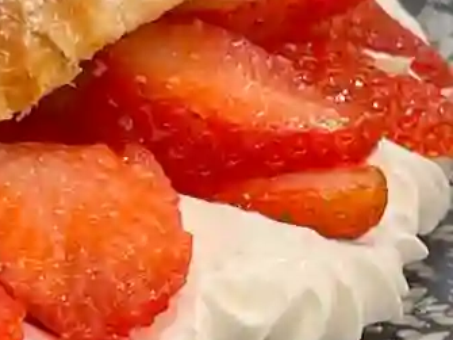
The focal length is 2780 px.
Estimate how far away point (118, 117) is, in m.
0.33
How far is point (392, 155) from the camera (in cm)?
35.0
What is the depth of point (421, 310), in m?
0.34
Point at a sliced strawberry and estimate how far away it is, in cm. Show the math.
Pixel: (214, 107)
Opposite edges: (89, 77), (373, 145)
Apparent size = sqrt((373 - 89)^2 + (145 - 77)^2) = 292 px
True size ≈ 3.5 cm
Depth = focal length * true size / apparent size = 2780 * 3.5 / 292 = 33.3 cm
